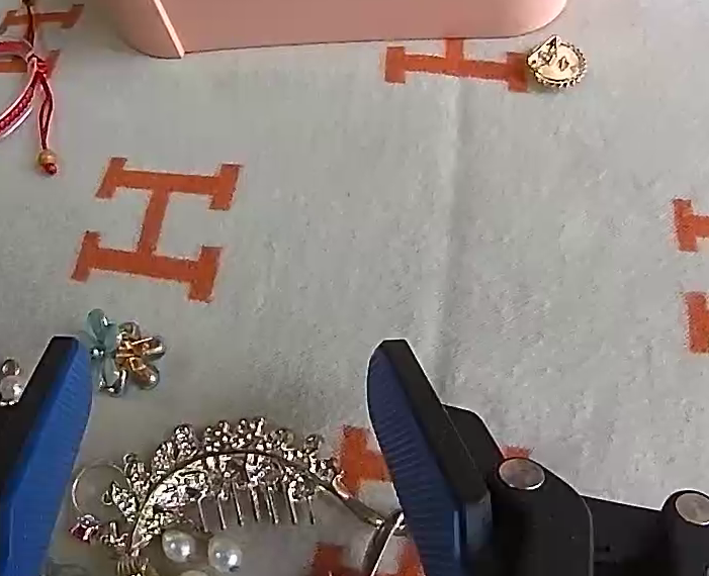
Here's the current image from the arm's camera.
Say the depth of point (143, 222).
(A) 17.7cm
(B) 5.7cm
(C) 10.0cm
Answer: (A) 17.7cm
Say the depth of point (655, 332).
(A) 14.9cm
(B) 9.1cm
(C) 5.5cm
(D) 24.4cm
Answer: (A) 14.9cm
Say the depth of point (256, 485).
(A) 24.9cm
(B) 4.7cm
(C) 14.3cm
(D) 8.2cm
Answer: (C) 14.3cm
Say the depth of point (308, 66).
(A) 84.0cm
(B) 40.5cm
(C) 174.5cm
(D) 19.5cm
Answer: (D) 19.5cm
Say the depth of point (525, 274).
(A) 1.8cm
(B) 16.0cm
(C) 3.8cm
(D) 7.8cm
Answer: (B) 16.0cm
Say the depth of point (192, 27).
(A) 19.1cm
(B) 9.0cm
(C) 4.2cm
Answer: (A) 19.1cm
